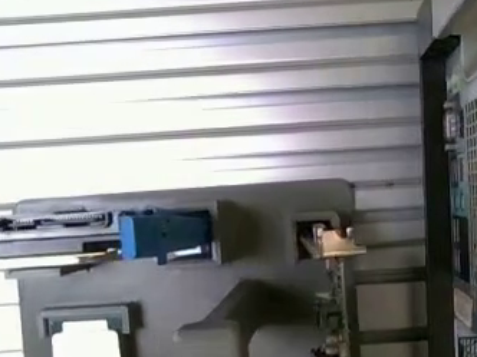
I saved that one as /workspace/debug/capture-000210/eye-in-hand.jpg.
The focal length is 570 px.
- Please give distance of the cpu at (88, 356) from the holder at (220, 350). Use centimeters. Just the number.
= 16
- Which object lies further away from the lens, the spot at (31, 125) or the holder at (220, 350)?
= spot at (31, 125)
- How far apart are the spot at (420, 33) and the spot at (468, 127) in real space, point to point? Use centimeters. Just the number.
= 8
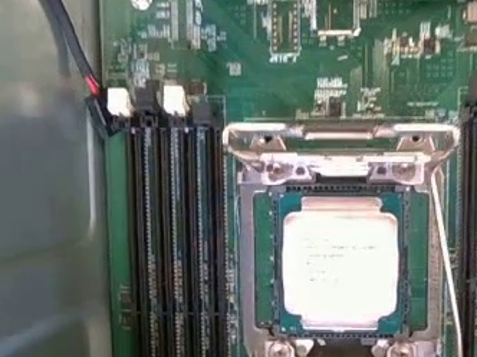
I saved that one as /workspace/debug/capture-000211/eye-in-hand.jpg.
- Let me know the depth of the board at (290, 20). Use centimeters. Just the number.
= 22
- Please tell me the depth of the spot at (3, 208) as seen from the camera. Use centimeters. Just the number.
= 17
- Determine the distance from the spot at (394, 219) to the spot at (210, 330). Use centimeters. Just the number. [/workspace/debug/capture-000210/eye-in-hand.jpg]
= 17
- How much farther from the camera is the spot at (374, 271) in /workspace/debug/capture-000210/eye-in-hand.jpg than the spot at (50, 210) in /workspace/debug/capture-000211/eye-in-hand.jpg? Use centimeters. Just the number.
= 15
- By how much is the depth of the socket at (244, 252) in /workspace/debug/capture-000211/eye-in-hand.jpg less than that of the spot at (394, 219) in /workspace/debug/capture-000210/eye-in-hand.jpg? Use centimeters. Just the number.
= 13
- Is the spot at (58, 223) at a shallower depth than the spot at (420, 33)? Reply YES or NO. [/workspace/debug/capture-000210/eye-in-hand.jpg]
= YES.
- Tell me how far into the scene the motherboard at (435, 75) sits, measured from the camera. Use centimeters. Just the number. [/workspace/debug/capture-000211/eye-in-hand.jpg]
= 21
